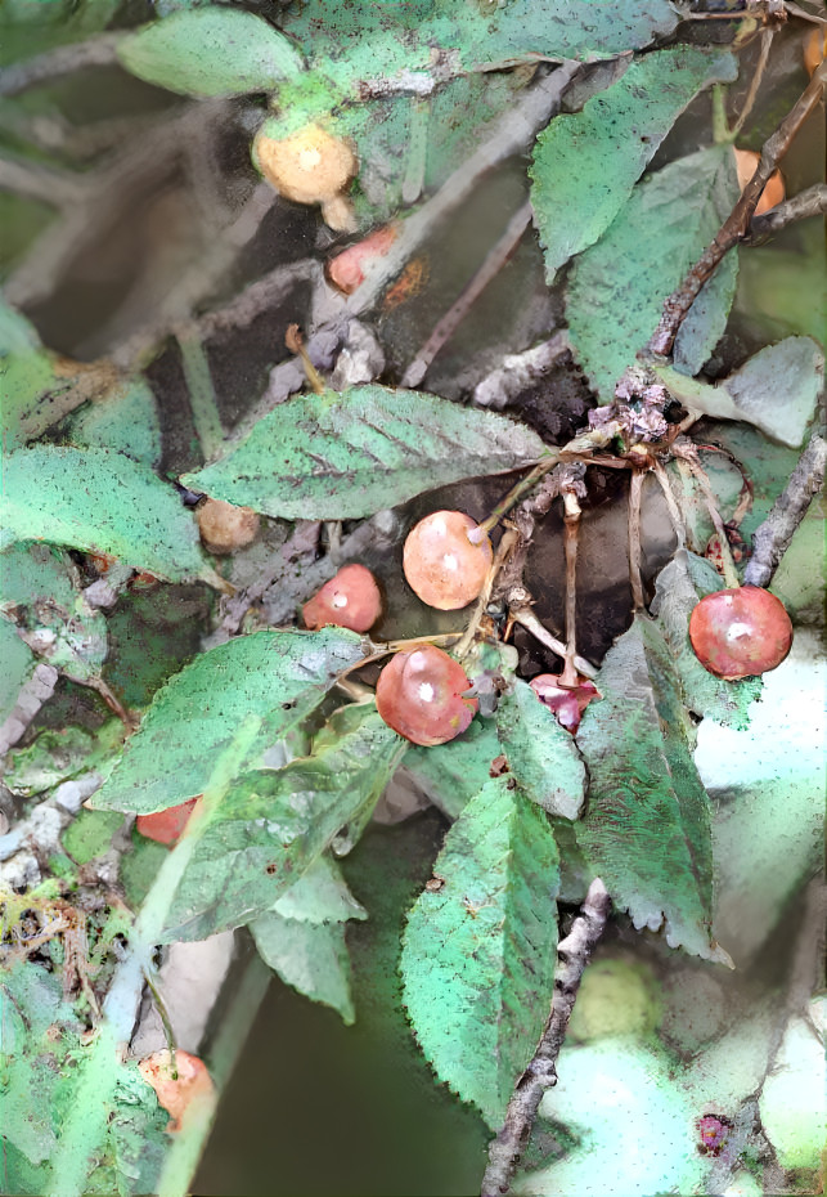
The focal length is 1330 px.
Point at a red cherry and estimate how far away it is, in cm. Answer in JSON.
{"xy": [740, 632], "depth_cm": 16.1}
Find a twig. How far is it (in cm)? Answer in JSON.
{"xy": [547, 1044], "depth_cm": 16.5}
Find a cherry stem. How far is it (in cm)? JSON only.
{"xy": [570, 586], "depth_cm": 16.6}
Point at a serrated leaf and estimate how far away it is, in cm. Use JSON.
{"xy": [362, 452], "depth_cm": 16.3}
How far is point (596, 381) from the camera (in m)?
0.164
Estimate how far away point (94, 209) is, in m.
0.168
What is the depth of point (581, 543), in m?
0.166
